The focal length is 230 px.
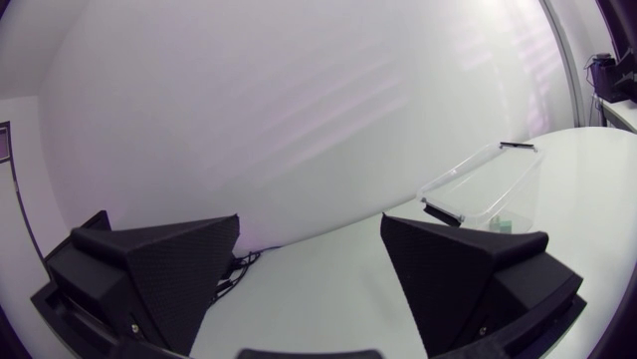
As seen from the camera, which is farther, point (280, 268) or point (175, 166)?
point (175, 166)

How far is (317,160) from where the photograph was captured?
0.77 metres

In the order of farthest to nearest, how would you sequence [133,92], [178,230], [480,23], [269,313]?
[133,92], [480,23], [269,313], [178,230]

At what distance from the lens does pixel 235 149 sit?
78.8cm

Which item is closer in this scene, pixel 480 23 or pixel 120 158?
pixel 480 23

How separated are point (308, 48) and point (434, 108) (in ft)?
1.60

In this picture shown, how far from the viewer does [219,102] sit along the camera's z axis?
75.6 centimetres

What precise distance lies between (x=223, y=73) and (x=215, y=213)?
550mm

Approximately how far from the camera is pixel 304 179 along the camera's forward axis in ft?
2.59

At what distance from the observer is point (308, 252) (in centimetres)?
72.1

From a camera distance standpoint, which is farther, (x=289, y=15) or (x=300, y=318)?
(x=289, y=15)

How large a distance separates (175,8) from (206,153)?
662 millimetres

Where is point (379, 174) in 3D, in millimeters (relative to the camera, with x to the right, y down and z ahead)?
(247, 40, 763)

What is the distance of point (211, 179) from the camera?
0.82 meters

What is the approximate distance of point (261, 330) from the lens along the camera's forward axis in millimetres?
427

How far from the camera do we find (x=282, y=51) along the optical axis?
0.70 meters

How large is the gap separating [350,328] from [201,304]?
418 millimetres

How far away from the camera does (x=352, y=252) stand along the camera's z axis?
2.032 ft

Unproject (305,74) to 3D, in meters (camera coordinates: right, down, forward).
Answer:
(-0.014, -0.295, 0.716)

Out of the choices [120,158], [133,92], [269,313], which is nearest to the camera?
[269,313]

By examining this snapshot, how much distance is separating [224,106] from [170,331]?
800mm

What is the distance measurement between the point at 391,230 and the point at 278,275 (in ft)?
2.15

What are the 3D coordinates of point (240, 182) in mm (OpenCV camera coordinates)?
(-257, 76, 813)
